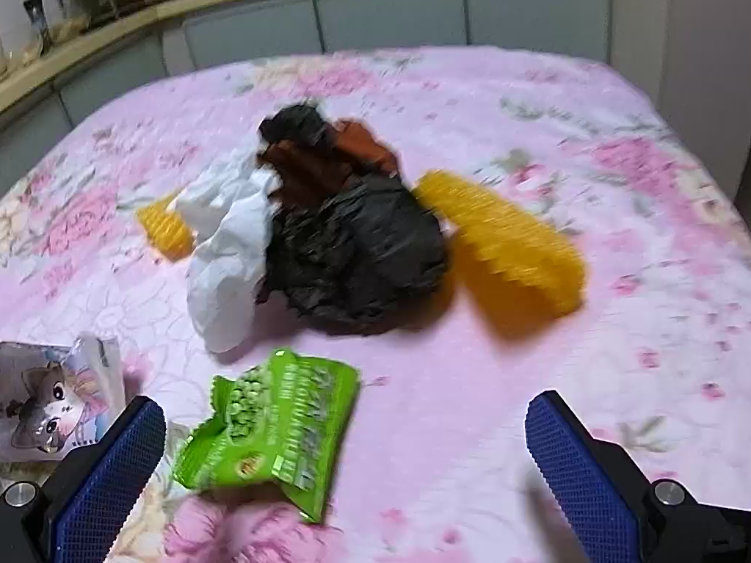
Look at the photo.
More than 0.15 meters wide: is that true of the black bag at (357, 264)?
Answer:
no
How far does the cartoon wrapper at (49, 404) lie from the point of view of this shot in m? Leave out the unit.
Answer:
0.154
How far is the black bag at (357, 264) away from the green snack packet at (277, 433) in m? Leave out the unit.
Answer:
0.072
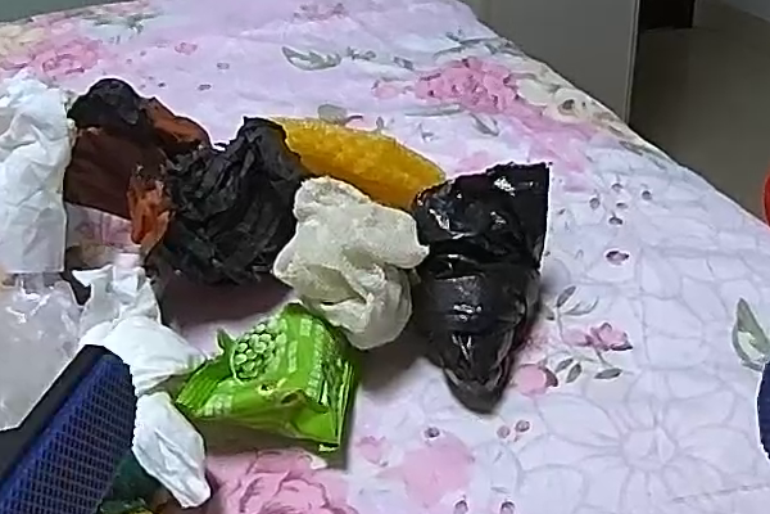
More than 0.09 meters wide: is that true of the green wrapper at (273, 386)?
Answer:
no
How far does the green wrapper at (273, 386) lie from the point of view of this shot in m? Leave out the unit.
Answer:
0.223
